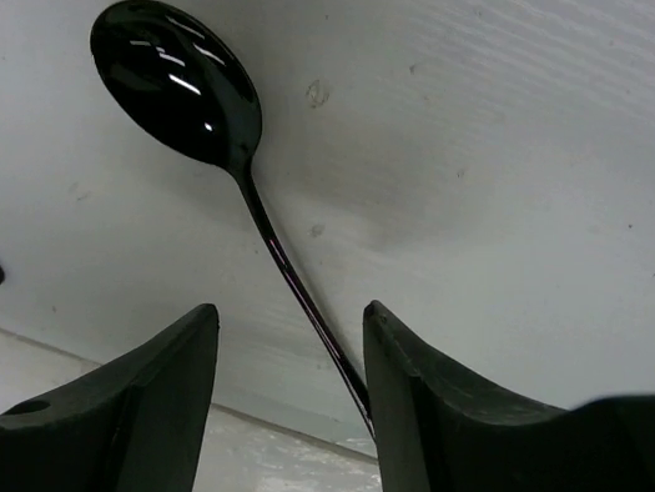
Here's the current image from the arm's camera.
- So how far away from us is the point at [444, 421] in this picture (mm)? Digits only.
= 64
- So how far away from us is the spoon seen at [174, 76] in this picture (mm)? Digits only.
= 123
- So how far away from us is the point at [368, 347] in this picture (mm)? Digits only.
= 135
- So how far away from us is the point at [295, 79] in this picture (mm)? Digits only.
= 137
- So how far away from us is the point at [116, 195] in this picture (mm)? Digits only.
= 170
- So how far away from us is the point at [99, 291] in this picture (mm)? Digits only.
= 200
